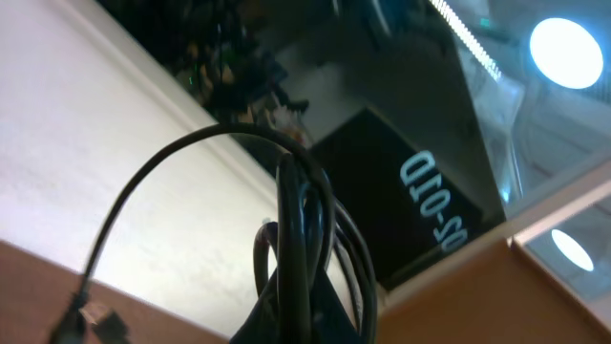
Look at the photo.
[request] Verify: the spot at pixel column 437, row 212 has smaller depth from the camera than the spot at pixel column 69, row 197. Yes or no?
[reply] No.
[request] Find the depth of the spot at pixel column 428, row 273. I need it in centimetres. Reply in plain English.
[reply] Approximately 97.4 cm.
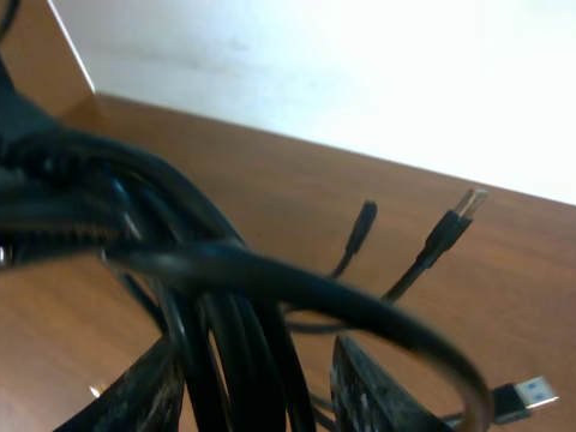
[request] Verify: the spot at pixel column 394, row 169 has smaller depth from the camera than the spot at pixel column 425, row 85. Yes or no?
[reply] No.
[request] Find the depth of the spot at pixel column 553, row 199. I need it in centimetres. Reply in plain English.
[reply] Approximately 58.0 cm.
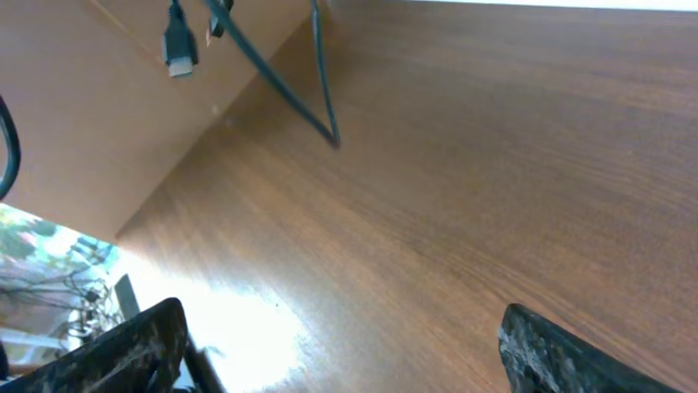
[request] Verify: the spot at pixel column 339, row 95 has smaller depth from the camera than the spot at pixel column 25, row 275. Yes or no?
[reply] Yes.
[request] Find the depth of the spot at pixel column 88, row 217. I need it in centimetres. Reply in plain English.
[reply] Approximately 79.9 cm.
